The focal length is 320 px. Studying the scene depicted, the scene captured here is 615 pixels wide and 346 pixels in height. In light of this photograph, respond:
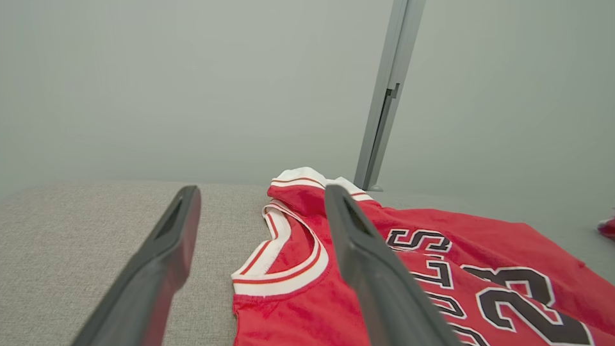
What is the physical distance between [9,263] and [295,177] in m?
0.31

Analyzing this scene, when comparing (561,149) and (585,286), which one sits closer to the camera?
(585,286)

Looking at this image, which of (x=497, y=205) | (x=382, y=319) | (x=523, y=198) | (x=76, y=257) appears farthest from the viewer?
(x=523, y=198)

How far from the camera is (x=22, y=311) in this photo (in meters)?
0.23

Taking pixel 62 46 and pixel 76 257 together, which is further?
pixel 62 46

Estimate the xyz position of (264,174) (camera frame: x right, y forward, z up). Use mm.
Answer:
(-105, 757, -5)

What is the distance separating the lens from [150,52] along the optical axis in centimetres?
59.1

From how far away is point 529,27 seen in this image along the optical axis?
71.9cm

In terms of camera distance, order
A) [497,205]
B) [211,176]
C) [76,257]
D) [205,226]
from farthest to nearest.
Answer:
[211,176] > [497,205] > [205,226] > [76,257]

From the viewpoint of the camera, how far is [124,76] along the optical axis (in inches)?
23.65

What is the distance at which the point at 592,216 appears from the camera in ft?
1.83

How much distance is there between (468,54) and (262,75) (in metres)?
0.46

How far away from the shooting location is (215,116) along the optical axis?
2.220 ft

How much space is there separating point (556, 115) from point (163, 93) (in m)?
0.93

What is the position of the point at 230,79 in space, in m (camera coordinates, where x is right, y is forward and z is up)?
(-0.163, 0.648, 0.199)

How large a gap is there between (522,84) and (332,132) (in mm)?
458

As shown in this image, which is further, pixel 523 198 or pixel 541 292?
pixel 523 198

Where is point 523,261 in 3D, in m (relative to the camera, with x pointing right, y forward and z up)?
(0.219, 0.352, -0.090)

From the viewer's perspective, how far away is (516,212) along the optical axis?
518 millimetres

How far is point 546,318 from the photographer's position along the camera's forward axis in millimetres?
293

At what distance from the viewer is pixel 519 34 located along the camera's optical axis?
72.3cm

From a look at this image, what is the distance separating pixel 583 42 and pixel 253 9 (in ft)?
2.44

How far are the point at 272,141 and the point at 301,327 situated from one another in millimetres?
519
